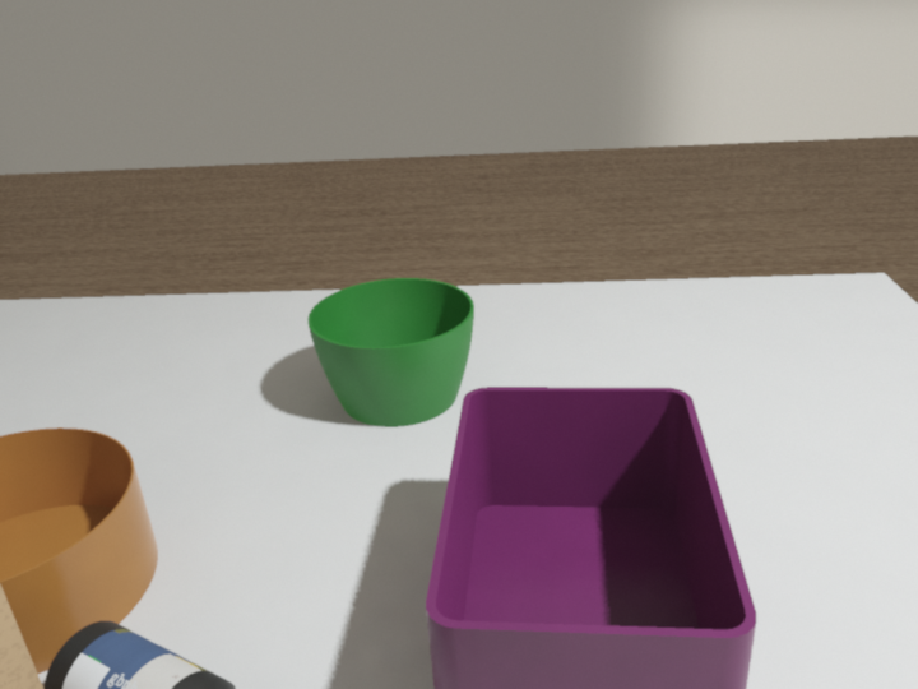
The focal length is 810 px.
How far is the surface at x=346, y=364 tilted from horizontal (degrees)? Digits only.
82
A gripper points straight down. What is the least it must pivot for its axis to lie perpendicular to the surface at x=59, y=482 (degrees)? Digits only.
90
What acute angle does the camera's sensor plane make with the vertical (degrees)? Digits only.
27
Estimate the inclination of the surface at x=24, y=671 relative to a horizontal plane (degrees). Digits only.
90
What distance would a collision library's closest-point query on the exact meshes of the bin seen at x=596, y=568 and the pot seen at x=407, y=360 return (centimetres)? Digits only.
11.7
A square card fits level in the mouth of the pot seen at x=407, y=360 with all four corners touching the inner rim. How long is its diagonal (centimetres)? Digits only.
14.7
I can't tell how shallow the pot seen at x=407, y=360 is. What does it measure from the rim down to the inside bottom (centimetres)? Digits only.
9.0
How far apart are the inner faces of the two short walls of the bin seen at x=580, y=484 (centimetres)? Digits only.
21.6
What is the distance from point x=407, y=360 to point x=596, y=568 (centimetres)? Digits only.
23.7
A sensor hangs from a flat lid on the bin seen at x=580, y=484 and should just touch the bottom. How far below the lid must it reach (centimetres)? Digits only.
10.2
